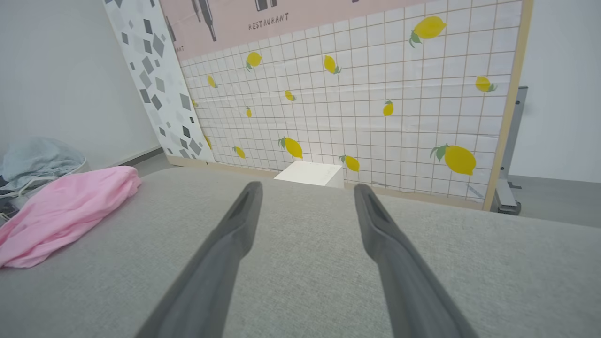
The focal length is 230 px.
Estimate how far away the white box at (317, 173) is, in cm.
92.0
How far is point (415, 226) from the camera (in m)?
0.247
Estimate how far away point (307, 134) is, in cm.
90.9
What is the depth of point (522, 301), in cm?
15.8
